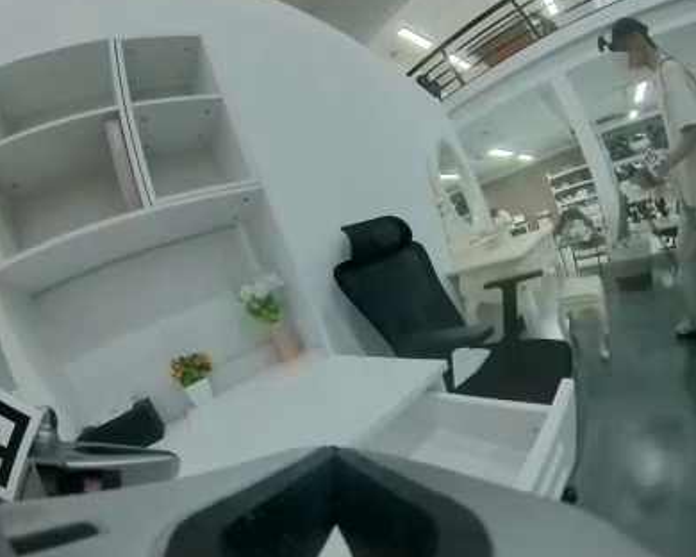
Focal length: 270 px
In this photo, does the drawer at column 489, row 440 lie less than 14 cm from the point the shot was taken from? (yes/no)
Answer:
no
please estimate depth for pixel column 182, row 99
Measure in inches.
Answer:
24.5 in
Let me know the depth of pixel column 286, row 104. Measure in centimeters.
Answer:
109.8 cm
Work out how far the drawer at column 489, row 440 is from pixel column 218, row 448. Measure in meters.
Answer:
0.465 m
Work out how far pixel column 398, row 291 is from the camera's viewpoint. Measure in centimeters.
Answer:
107.5 cm
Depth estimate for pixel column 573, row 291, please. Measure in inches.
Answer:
54.0 in
